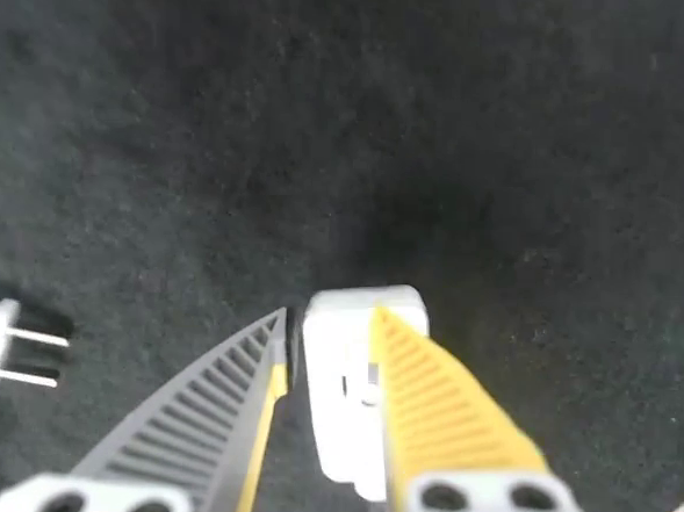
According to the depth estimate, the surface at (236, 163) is 10.6 centimeters from the camera.
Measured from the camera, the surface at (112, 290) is 12.1 centimeters away.
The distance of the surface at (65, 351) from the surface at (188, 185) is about 5.8 centimeters.
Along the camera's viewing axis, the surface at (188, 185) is 10.8 centimeters out.
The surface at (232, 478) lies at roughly 8.7 centimeters from the camera.
